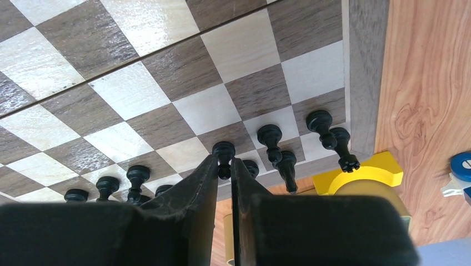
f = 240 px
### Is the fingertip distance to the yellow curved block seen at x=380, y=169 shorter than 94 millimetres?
No.

